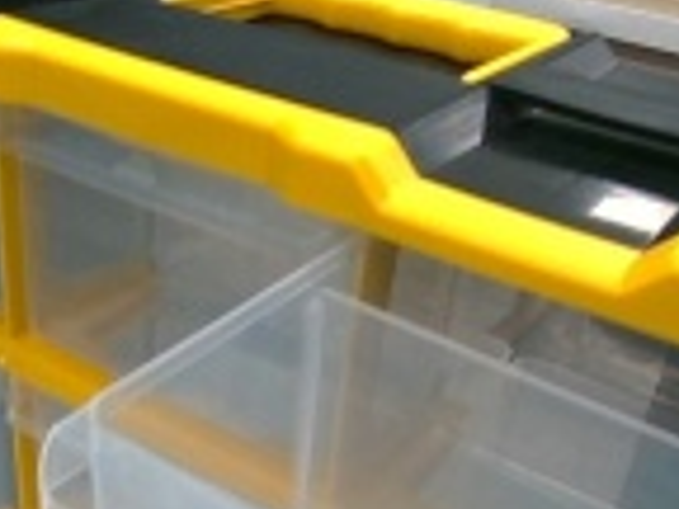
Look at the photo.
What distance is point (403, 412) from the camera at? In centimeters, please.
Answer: Approx. 21.1 centimeters.
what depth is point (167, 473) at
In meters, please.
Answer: Approx. 0.149 meters.
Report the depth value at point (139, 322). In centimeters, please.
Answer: Approx. 29.3 centimeters.
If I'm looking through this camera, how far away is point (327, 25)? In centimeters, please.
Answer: Approx. 36.4 centimeters.
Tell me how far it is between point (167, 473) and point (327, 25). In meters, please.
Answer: Approx. 0.243 meters.
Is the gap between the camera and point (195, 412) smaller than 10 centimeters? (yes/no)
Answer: No.
